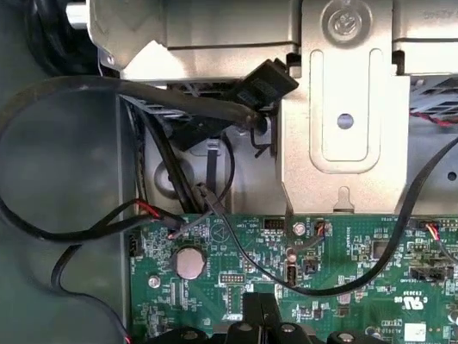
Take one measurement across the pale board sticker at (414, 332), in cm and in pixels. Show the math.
Physical size ~ 1.4 cm
Edges: (404, 332), (426, 332)
Size in the image = 426 - 404 = 22 px
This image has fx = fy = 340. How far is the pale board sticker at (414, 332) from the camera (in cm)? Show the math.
Distance from the camera = focal length * physical size / size in the image = 340 * 1.4 / 22 = 21.6 cm
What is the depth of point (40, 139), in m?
0.14
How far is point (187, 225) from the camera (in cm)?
19.1
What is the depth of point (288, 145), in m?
0.13
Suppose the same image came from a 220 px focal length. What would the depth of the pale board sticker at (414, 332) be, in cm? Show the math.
Distance from the camera = focal length * physical size / size in the image = 220 * 1.4 / 22 = 14.0 cm
